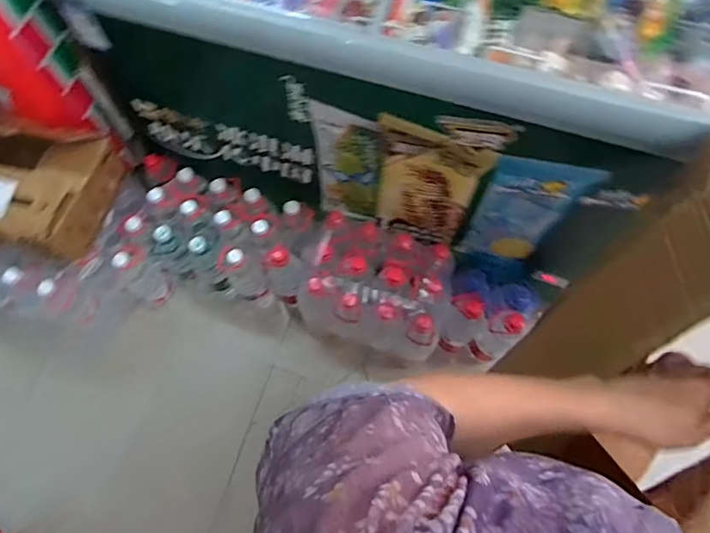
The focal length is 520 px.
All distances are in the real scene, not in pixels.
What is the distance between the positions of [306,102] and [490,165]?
335mm

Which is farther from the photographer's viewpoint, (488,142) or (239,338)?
(239,338)

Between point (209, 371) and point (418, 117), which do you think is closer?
point (418, 117)

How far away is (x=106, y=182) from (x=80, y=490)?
961 mm

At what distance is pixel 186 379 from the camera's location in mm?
1628

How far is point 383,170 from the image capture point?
102.4 centimetres

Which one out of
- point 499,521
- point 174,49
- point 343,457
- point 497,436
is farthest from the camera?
point 174,49

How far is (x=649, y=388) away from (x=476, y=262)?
30.60 inches

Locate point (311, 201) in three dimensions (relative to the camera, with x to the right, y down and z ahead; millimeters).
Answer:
(-110, -164, 1246)

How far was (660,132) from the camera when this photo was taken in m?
0.730

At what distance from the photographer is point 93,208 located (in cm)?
111.6

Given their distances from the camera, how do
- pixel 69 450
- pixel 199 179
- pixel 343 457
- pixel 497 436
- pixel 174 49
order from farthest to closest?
1. pixel 69 450
2. pixel 199 179
3. pixel 174 49
4. pixel 497 436
5. pixel 343 457

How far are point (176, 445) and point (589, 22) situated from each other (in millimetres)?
1555

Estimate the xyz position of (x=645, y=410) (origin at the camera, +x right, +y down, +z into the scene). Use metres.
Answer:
(0.240, 0.117, 0.468)

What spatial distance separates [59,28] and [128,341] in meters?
0.882

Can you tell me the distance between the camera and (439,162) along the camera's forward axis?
94.7cm

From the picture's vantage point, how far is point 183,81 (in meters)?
1.151

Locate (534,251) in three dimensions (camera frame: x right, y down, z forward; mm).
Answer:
(380, -39, 1140)

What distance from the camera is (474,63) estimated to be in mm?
771

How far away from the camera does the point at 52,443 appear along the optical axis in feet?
4.973

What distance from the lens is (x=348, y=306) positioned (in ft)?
3.767

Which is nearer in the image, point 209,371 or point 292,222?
point 292,222

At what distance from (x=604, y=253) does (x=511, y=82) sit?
462 mm
